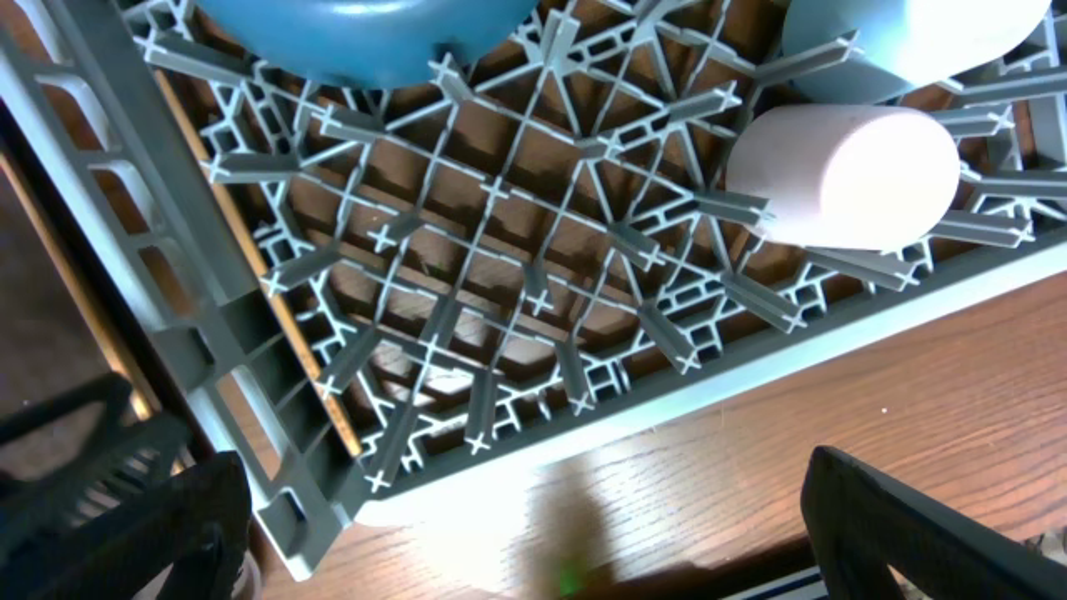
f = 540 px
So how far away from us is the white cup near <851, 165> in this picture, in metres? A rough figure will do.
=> 0.22
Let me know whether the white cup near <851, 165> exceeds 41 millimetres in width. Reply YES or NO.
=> YES
